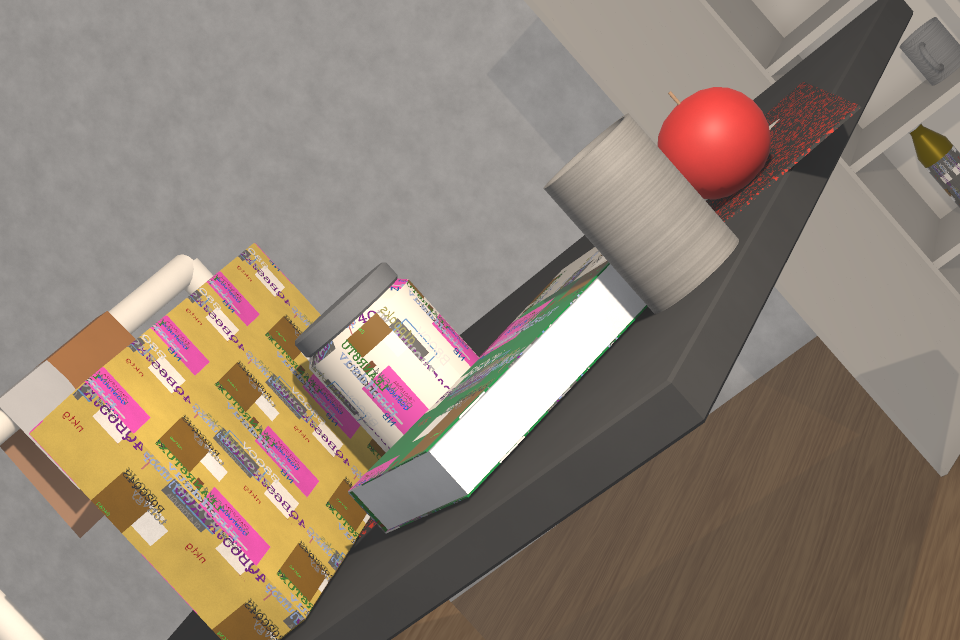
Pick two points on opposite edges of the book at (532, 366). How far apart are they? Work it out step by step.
Real size ≈ 21.0 cm
Endpoints: (377, 524), (621, 277)
Apparent size = √((621 - 377)² + (524 - 277)²) = 347 px
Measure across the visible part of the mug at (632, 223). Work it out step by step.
Real size ≈ 6.4 cm
Endpoints: (600, 252), (685, 178)
Apparent size = √((685 - 600)² + (252 - 178)²) = 113 px
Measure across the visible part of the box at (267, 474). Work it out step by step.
Real size ≈ 18.8 cm
Endpoints: (140, 336), (343, 558)
Apparent size = √((343 - 140)² + (558 - 336)²) = 301 px
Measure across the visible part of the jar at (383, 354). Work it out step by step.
Real size ≈ 8.7 cm
Endpoints: (336, 398), (434, 309)
Apparent size = √((434 - 336)² + (398 - 309)²) = 132 px
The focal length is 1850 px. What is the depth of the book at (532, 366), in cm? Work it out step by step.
Depth = focal length · real size / apparent size = 1850 · 21.0 / 347 = 112.0 cm
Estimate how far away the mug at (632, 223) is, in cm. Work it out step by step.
Depth = focal length · real size / apparent size = 1850 · 6.4 / 113 = 104.8 cm
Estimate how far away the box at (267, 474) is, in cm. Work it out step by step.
Depth = focal length · real size / apparent size = 1850 · 18.8 / 301 = 115.5 cm
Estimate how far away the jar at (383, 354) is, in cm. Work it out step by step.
Depth = focal length · real size / apparent size = 1850 · 8.7 / 132 = 121.9 cm
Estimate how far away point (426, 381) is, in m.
1.198
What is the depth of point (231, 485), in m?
1.120
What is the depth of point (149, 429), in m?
1.090
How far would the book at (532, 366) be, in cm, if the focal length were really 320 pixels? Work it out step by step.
Depth = focal length · real size / apparent size = 320 · 21.0 / 347 = 19.4 cm
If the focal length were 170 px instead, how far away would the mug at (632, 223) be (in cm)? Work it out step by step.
Depth = focal length · real size / apparent size = 170 · 6.4 / 113 = 9.6 cm
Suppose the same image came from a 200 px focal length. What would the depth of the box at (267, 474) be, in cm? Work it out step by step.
Depth = focal length · real size / apparent size = 200 · 18.8 / 301 = 12.5 cm
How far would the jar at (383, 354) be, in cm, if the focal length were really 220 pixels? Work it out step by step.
Depth = focal length · real size / apparent size = 220 · 8.7 / 132 = 14.5 cm
